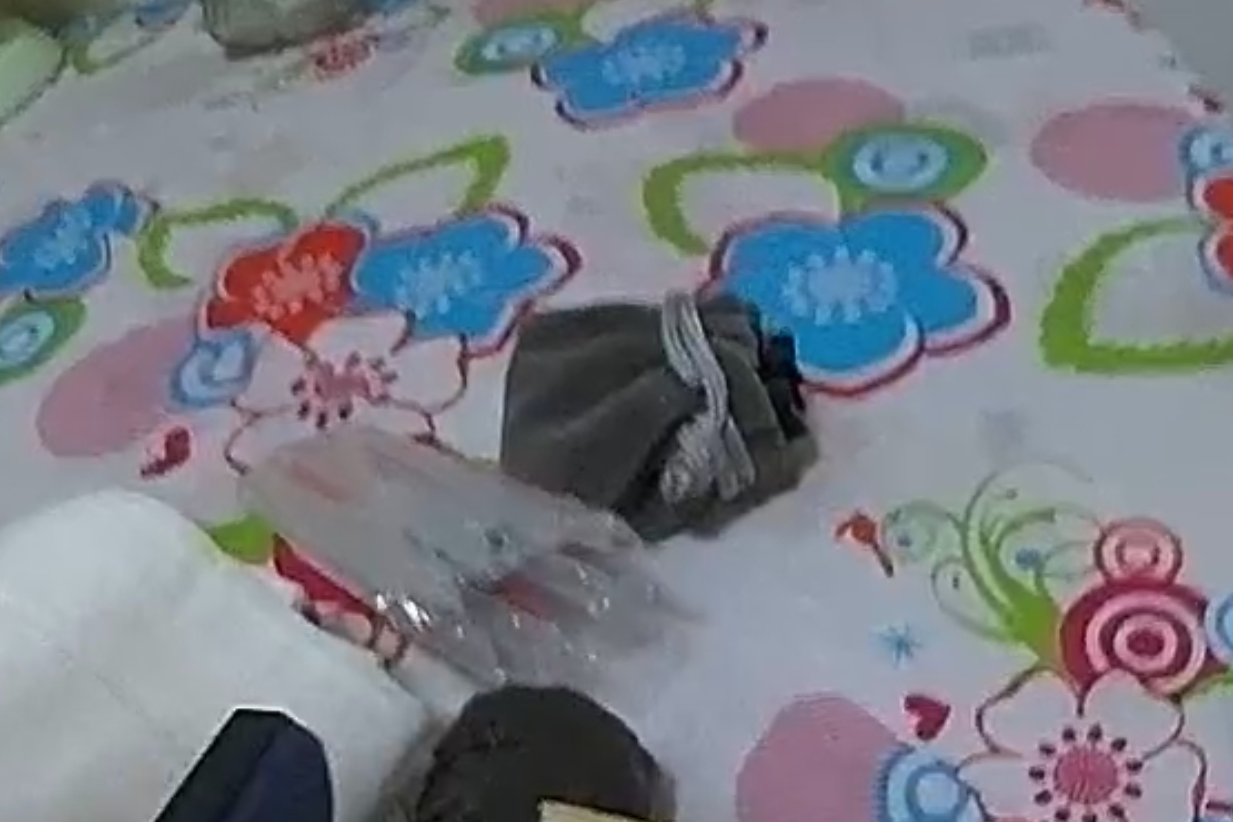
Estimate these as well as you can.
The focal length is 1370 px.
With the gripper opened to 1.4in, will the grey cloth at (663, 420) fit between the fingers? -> no
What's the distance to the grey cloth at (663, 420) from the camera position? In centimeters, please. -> ~26.1cm
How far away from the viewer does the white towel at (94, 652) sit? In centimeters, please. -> ~17.6cm
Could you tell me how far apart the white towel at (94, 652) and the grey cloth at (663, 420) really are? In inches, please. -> ~4.6in
